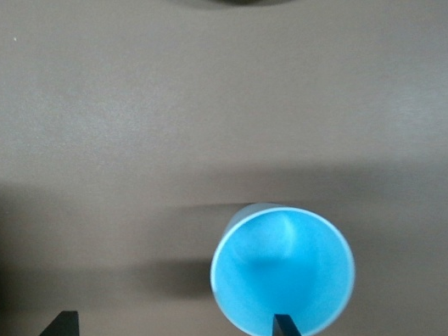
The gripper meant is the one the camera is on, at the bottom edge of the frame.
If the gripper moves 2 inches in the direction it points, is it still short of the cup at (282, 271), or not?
yep
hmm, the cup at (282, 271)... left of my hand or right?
right
